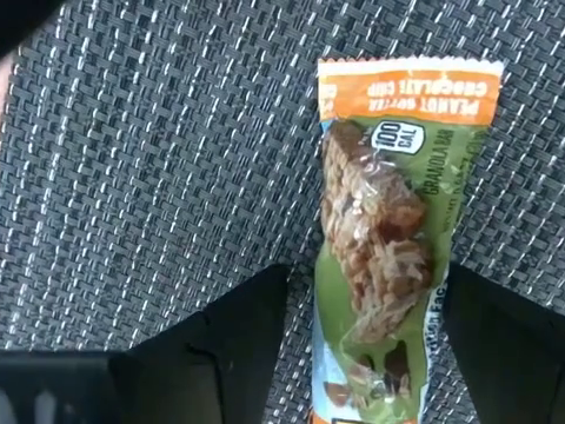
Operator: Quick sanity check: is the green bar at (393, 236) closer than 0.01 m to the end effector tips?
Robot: no
